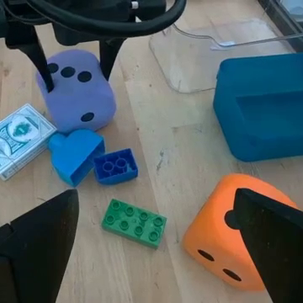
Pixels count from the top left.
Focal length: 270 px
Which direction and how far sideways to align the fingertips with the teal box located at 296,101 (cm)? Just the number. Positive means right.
+23.7

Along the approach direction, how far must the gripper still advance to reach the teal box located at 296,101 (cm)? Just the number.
30.7

